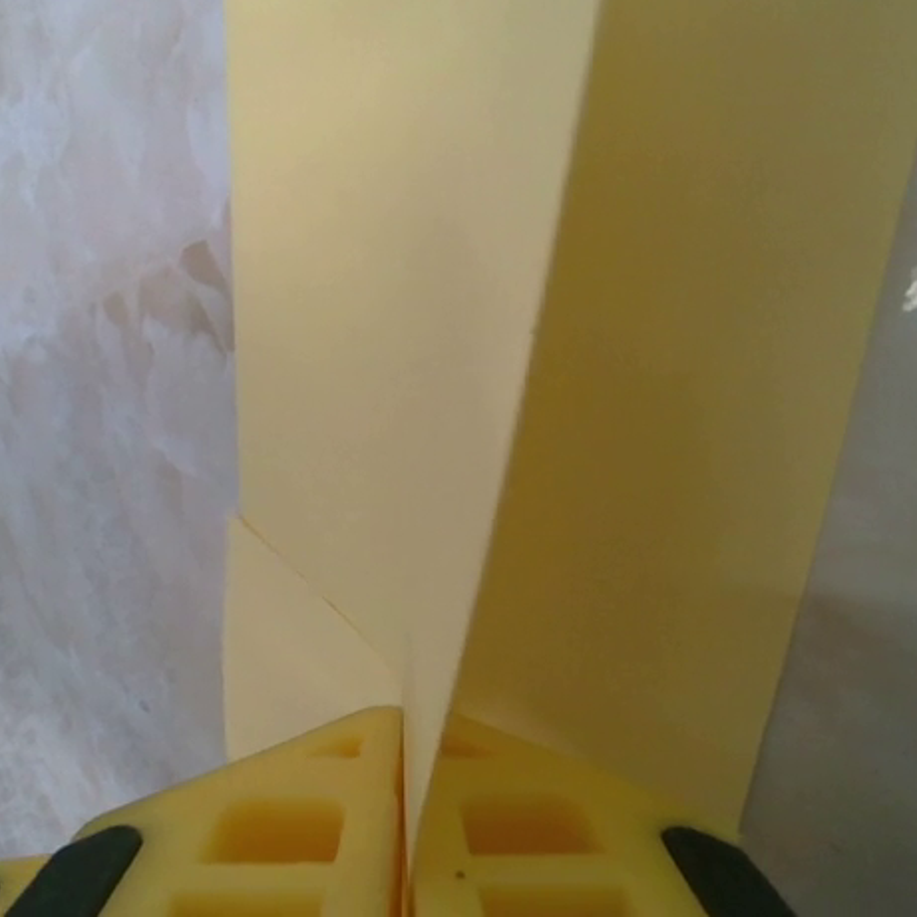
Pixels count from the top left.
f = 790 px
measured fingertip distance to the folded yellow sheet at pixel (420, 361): 0.048 metres
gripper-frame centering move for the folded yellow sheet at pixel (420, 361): right: 0.002 metres / up: 0.038 metres
